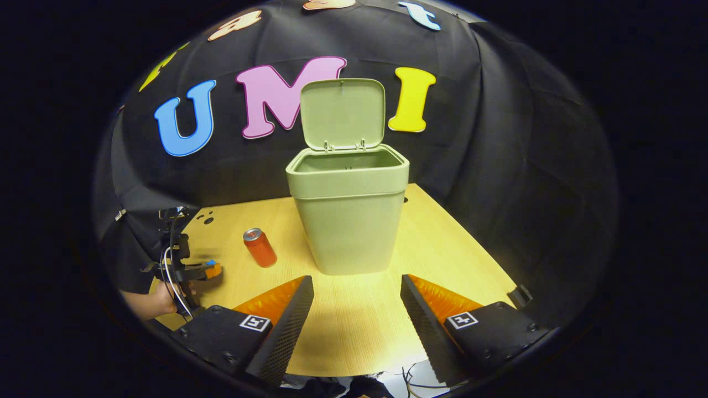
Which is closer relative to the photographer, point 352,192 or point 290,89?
point 352,192

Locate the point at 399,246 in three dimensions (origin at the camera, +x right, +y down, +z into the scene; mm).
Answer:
(130, 136, 482)

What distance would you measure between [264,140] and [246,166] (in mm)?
149

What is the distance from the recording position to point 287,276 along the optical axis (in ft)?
1.32

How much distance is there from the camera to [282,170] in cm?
63.7

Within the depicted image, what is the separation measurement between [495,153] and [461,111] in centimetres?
25.0

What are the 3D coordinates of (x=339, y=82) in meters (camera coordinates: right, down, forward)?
(-0.032, -0.306, 0.304)

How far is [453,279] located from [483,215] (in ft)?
1.71

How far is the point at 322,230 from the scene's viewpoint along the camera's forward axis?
1.016 feet

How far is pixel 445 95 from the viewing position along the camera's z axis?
1.589 ft

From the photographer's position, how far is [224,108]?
1.263ft

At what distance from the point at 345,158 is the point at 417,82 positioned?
1.392ft

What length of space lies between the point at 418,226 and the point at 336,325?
0.42m

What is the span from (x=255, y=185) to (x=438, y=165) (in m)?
0.82

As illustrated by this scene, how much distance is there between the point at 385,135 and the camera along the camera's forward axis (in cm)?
59.7

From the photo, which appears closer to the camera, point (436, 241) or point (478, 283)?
point (478, 283)

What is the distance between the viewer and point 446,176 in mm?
769

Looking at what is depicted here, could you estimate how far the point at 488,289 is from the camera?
30.2cm

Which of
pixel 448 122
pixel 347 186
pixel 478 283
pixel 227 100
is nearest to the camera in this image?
pixel 347 186

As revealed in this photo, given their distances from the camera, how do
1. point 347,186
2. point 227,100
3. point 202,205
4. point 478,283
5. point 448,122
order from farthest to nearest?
point 202,205 → point 448,122 → point 227,100 → point 478,283 → point 347,186

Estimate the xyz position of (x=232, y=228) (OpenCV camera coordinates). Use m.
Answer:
(-0.484, 0.107, 0.579)

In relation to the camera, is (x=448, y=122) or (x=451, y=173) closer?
(x=448, y=122)

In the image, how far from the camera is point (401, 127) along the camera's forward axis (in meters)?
0.58
